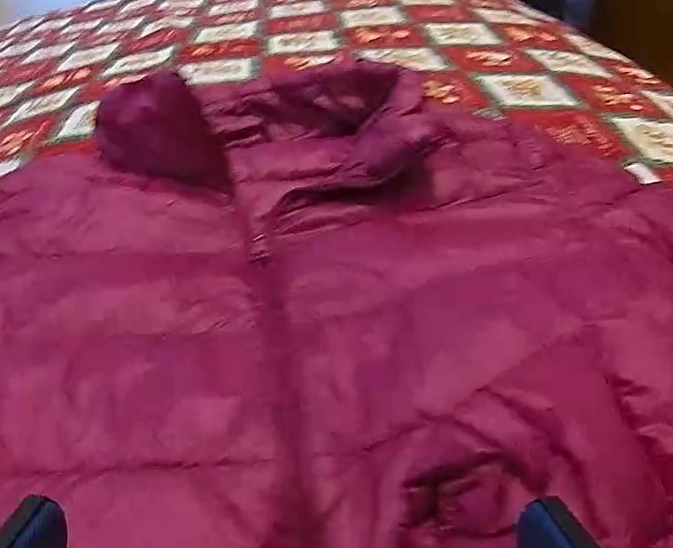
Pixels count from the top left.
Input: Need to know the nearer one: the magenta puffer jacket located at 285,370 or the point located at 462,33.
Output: the magenta puffer jacket
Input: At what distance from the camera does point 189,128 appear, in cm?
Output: 29.1 cm
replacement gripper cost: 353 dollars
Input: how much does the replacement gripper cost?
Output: the replacement gripper costs 353 dollars.
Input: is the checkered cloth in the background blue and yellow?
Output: no, it's mostly red and white
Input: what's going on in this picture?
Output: a magenta puffer jacket is laid out on a red and white checkered cloth, with the dark tips of a gripper at the bottom corners.
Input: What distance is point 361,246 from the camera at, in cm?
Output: 25.3 cm
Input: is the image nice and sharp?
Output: no, it's a bit soft and blurry overall.
